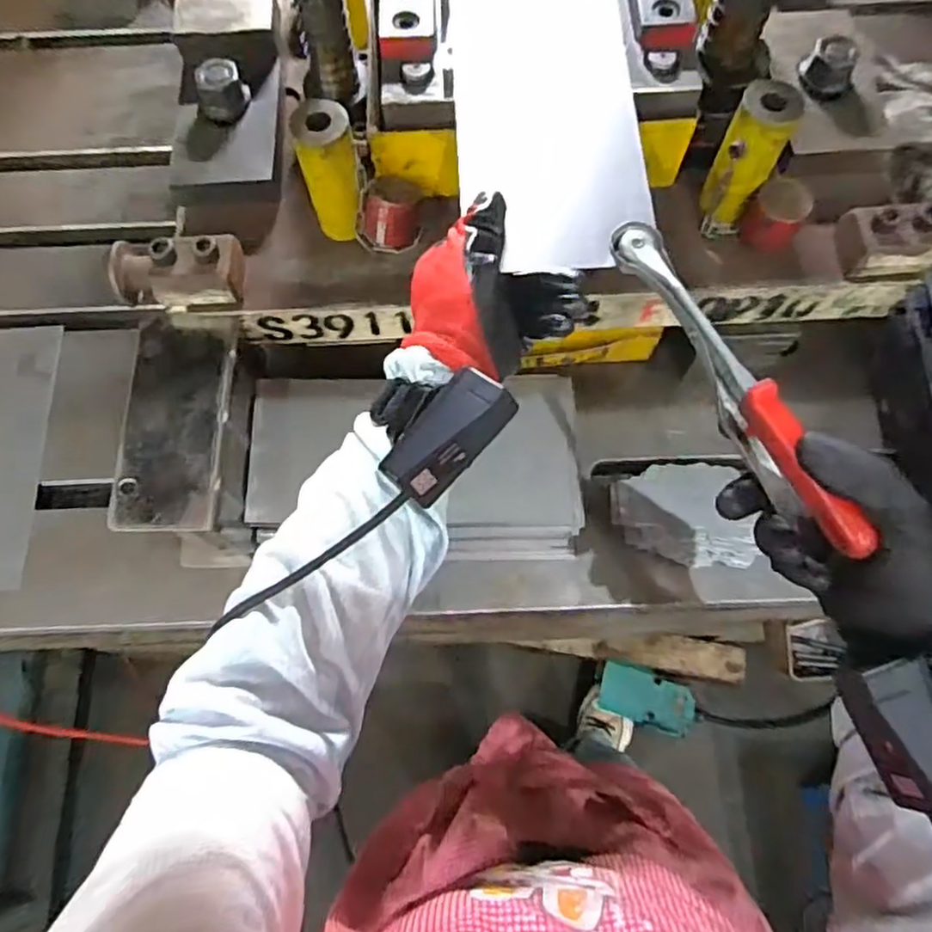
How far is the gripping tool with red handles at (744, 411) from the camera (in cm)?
35.3
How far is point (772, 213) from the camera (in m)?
0.47
